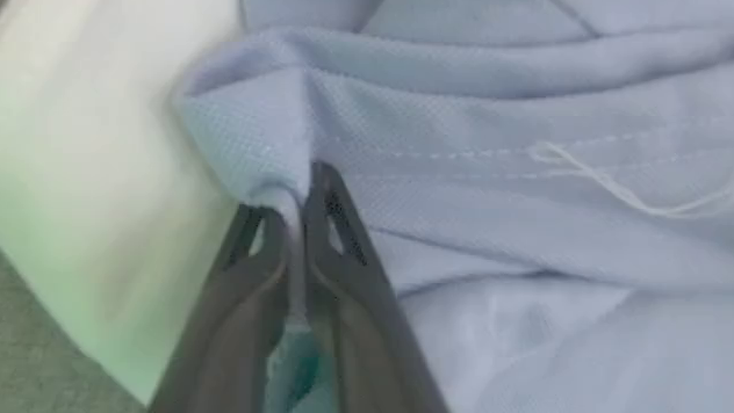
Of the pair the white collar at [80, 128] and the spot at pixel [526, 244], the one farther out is the spot at pixel [526, 244].
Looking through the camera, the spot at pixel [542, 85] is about 9.9 cm away.
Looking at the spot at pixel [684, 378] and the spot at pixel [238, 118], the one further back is the spot at pixel [684, 378].
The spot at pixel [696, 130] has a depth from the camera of 11.2 cm.
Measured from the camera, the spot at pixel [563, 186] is 11.3 cm away.
